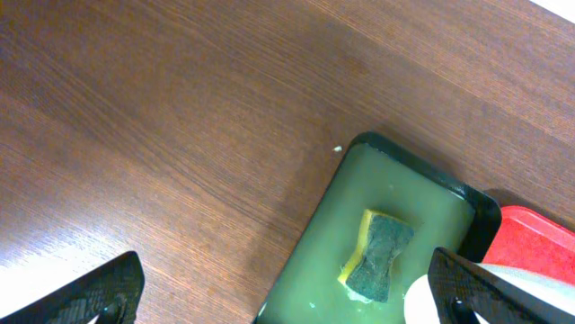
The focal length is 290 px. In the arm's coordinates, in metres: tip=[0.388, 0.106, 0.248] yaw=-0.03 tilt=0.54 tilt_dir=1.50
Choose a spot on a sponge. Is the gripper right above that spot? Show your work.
Sponge: at (386, 233)
Going straight down, the gripper lands at: (282, 208)
Gap right in the picture ≈ 0.117 m
Gap up in the picture ≈ -0.025 m
Picture right, in the arm's axes = (cos(yaw), sin(yaw)) = (cos(-0.03), sin(-0.03)) = (1.000, -0.030)
Picture up, in the arm's axes = (-sin(yaw), cos(yaw)) = (0.030, 1.000)
Move = gap right × picture right + gap up × picture up = 0.117 × (1.000, -0.030) + (-0.025) × (0.030, 1.000) = (0.116, -0.029) m
Target = tip + move = (0.388, 0.106) + (0.116, -0.029) = (0.504, 0.077) m
Length of the move = √(0.116² + (-0.029)²) = 0.120 m
Lined up (within 0.02 m)? 0.120 ≥ 0.02, so no
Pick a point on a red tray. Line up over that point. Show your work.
Red tray: at (532, 247)
Going straight down, the gripper lands at: (282, 208)
Gap right in the picture ≈ 0.307 m
Gap up in the picture ≈ -0.045 m
Picture right, in the arm's axes = (cos(yaw), sin(yaw)) = (cos(-0.03), sin(-0.03)) = (1.000, -0.030)
Picture up, in the arm's axes = (-sin(yaw), cos(yaw)) = (0.030, 1.000)
Move = gap right × picture right + gap up × picture up = 0.307 × (1.000, -0.030) + (-0.045) × (0.030, 1.000) = (0.306, -0.054) m
Target = tip + move = (0.388, 0.106) + (0.306, -0.054) = (0.694, 0.052) m
Length of the move = √(0.306² + (-0.054)²) = 0.311 m
Lined up before moving (within 0.02 m)? 0.311 ≥ 0.02, so no
